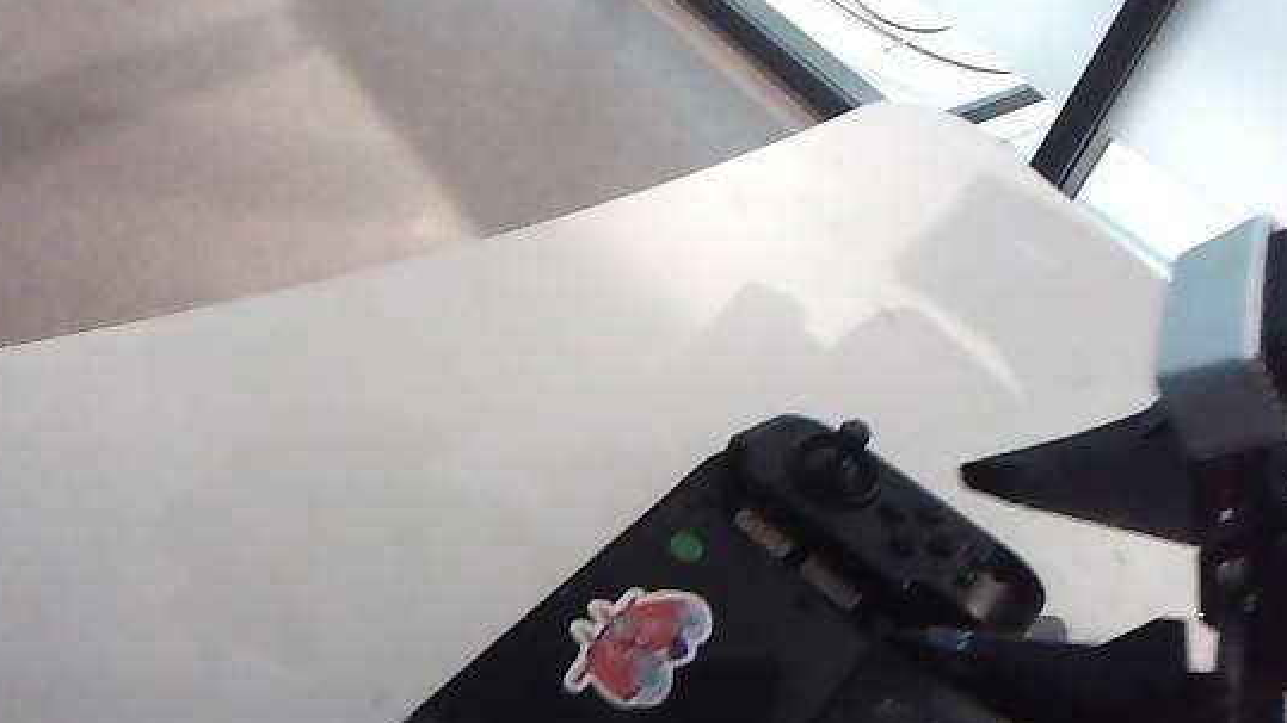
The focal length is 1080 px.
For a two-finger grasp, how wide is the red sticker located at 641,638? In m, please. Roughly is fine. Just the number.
0.03

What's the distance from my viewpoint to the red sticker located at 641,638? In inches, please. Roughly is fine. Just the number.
12

